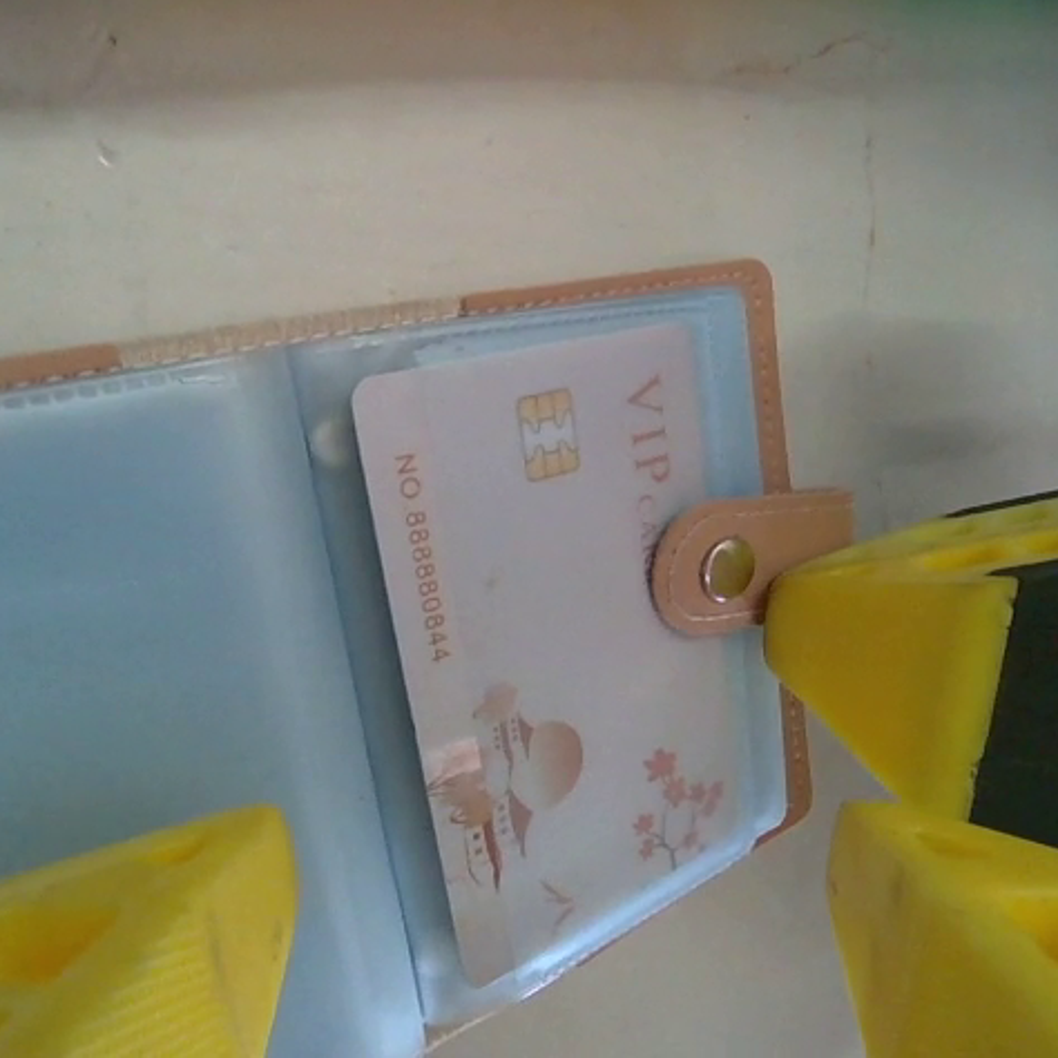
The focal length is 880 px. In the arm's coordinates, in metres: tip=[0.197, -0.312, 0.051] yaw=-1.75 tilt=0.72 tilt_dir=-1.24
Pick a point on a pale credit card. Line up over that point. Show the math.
Pale credit card: at (545, 635)
Going straight down, the gripper lands at: (433, 768)
Offset right in the picture: about 0.019 m
Offset up in the picture: about 0.016 m
Picture right, in the arm's axes = (cos(yaw), sin(yaw)) = (cos(-1.75), sin(-1.75)) = (-0.178, -0.984)
Picture up, in the arm's axes = (-sin(yaw), cos(yaw)) = (0.984, -0.178)
Move = offset right * picture right + offset up * picture up = 0.019 * (-0.178, -0.984) + 0.016 * (0.984, -0.178) = (0.012, -0.022) m
Target = tip + move = (0.197, -0.312) + (0.012, -0.022) = (0.209, -0.334) m
Distance to move = sqrt(0.012^2 + (-0.022)^2) = 0.025 m
Lined up before the move (within 0.02 m)? 0.025 >= 0.02, so no
